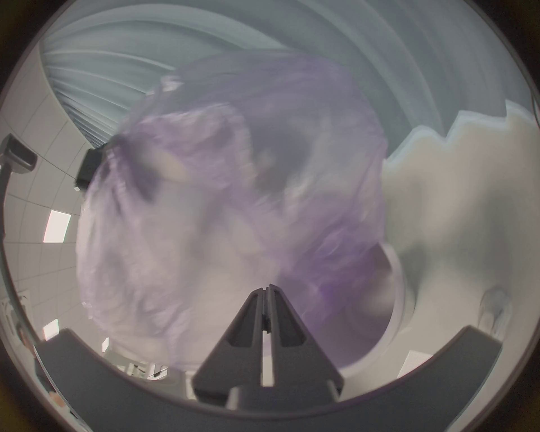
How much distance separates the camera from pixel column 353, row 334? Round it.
It's 23 cm away.
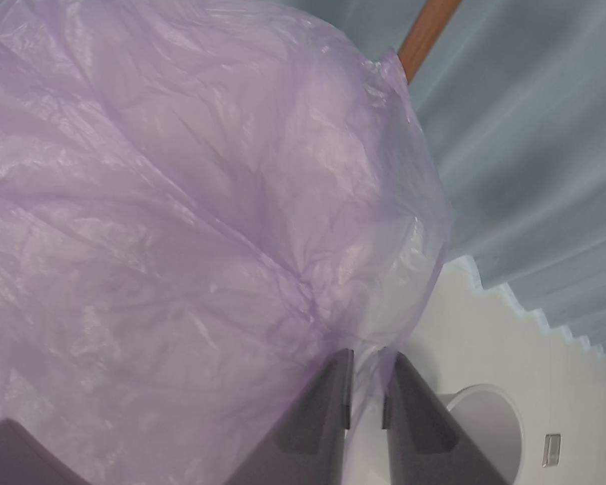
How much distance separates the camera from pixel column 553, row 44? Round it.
It's 16 cm away.
